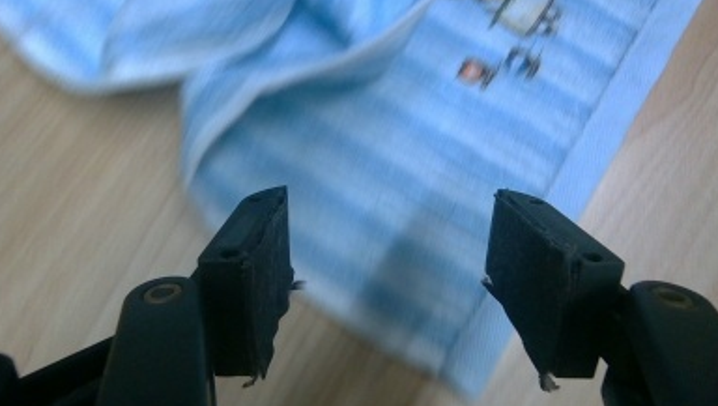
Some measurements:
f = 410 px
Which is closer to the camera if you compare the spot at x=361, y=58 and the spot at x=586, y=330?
the spot at x=586, y=330
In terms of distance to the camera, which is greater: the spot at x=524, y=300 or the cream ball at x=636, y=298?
not in the image
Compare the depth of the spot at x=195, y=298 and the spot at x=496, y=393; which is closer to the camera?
the spot at x=195, y=298
